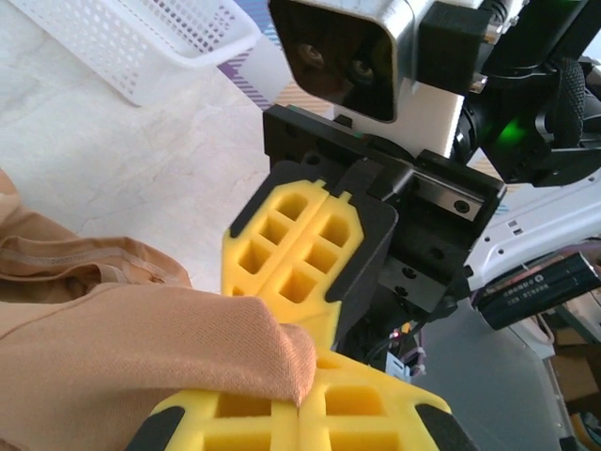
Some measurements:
pixel x=94, y=174 depth estimate: 35 cm
pixel x=411, y=273 distance from viewpoint: 16 cm
distant one of pixel x=327, y=379, pixel x=357, y=116: Pixel x=357, y=116
